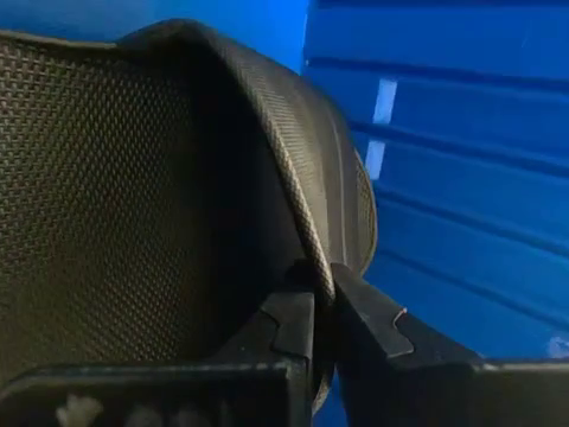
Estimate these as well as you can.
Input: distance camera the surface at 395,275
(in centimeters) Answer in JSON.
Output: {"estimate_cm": 20.4}
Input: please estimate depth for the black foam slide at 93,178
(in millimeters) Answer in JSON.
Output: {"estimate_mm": 122}
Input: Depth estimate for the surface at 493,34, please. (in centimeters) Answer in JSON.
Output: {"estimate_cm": 15.5}
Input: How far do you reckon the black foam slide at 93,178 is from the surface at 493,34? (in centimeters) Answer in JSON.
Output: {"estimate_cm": 16.3}
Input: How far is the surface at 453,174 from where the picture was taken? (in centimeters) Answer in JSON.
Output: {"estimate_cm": 17.6}
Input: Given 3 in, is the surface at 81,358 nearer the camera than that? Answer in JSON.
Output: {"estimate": false}
